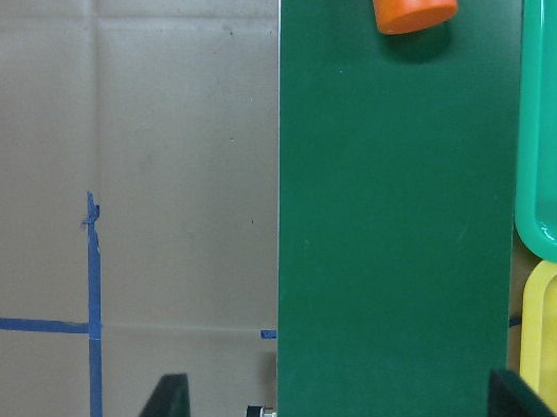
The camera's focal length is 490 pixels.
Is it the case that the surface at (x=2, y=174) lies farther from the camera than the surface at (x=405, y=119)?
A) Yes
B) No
A
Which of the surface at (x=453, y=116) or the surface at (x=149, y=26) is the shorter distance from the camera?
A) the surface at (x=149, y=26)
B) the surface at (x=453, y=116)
B
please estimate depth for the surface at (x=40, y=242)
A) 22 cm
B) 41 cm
B
